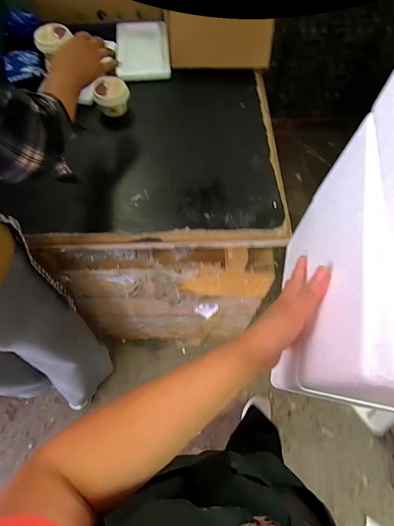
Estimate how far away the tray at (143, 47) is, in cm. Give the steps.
Edges: (143, 21), (143, 81)
Actual size: about 17.0 cm
Size in pixels = 81 - 21 = 60 px
Focal length: about 330 px
Distance from the camera = focal length * actual size / size in pixels = 330 * 17.0 / 60 = 93.5 cm
